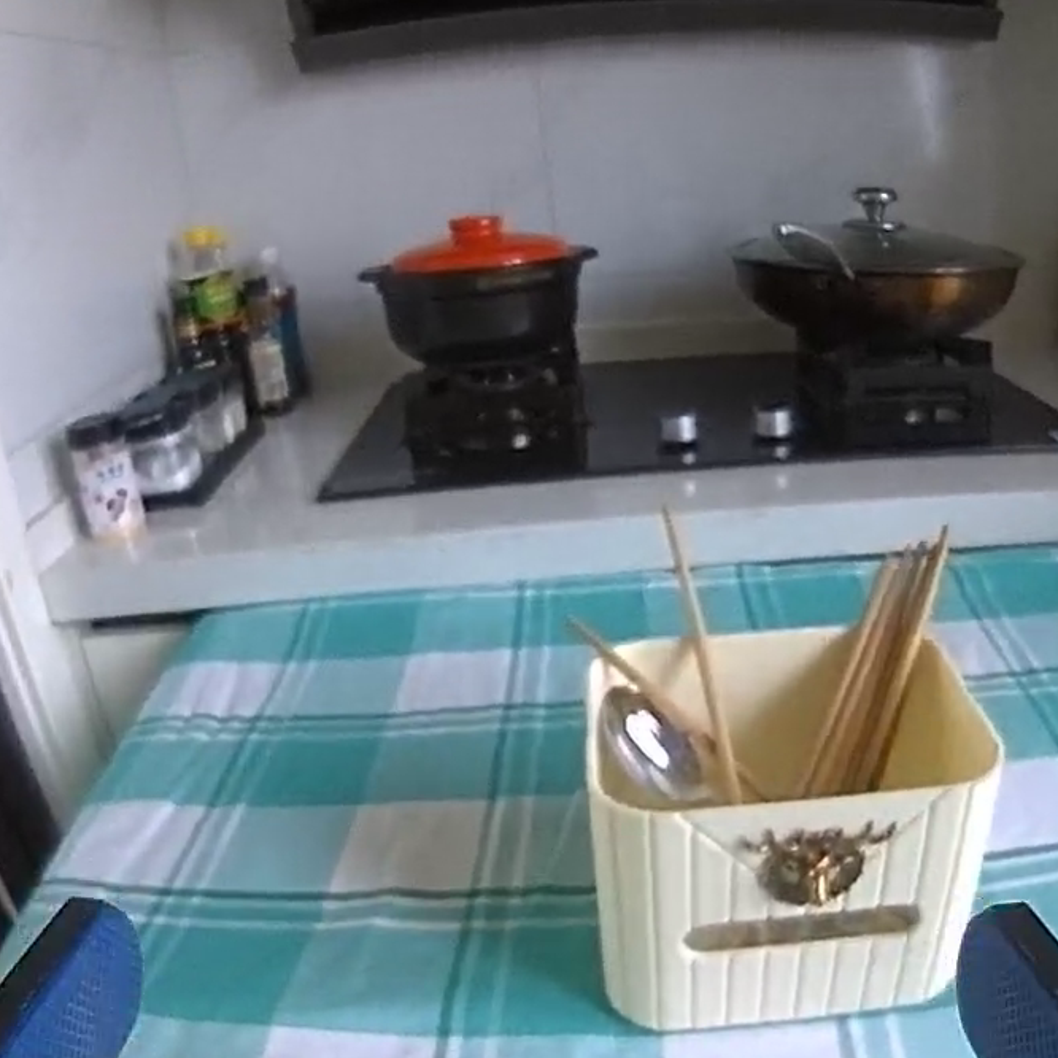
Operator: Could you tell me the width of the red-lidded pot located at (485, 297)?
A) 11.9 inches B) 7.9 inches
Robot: B
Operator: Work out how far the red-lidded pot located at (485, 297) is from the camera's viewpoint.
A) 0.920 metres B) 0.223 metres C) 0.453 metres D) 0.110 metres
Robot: A
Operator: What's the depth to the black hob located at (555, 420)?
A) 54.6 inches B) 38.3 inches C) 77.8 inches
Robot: B
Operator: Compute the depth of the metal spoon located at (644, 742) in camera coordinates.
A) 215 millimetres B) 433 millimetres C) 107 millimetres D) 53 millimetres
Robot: B
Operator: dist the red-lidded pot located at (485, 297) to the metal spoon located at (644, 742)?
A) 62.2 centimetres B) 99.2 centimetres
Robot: A
